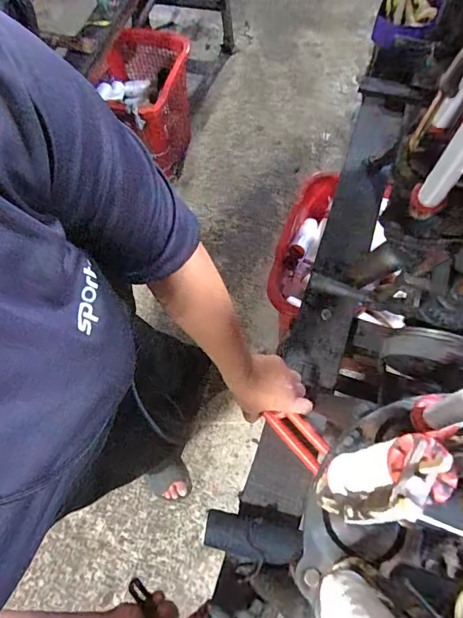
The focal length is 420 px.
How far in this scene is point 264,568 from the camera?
23.22 inches

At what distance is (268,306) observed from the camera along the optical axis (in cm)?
145.3

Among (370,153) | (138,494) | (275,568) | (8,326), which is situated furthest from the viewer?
(138,494)

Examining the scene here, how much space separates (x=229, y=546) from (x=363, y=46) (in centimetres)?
186.8

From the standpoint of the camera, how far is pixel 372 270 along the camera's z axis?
64.3cm

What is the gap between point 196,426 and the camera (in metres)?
1.32

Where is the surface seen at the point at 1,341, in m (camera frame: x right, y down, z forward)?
(-0.129, 0.017, 0.226)

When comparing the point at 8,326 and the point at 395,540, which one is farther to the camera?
the point at 395,540

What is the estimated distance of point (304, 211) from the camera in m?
1.09

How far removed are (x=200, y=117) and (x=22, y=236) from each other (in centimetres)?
167.3

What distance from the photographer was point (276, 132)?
1678 mm

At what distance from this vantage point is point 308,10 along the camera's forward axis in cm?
187.0

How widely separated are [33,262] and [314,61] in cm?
195.1

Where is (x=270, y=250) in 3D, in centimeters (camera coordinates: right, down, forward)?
(12.7, -21.7, 149.2)

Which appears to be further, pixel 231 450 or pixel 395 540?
pixel 231 450

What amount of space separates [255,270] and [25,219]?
127.3 centimetres

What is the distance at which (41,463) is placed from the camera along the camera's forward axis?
0.872 ft

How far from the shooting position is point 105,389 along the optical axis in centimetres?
29.9

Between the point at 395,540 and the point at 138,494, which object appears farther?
the point at 138,494

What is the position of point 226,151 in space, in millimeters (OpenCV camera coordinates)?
(-30, -649, 1668)

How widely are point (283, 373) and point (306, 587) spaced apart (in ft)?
0.81

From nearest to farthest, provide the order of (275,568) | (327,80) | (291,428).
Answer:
(275,568) < (291,428) < (327,80)

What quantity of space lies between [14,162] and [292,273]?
3.054ft
